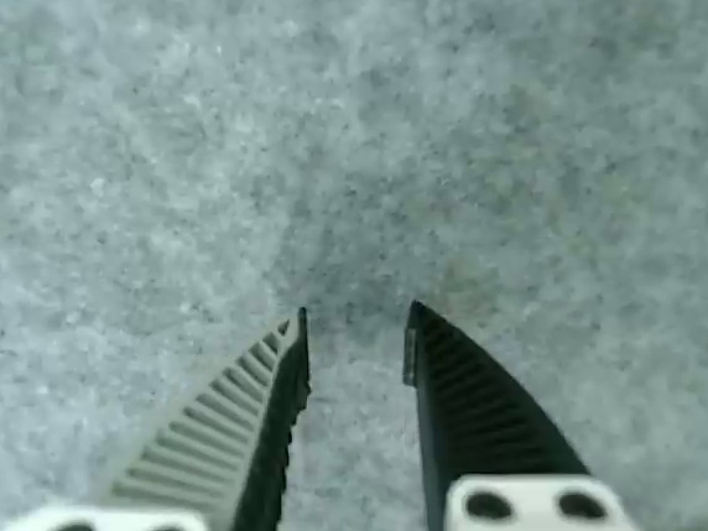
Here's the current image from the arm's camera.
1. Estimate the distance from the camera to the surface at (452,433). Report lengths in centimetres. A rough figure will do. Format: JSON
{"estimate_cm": 9}
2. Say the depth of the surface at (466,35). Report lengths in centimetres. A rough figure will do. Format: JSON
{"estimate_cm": 11}
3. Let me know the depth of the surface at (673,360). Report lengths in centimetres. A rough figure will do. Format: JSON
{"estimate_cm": 14}
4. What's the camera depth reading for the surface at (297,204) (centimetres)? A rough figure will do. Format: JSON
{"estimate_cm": 12}
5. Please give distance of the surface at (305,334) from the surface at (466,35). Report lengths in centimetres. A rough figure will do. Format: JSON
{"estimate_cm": 7}
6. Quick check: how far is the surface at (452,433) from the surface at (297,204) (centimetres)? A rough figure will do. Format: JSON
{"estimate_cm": 6}
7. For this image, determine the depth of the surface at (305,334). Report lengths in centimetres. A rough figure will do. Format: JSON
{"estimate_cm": 12}
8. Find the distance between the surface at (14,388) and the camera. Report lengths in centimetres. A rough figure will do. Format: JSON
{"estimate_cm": 13}
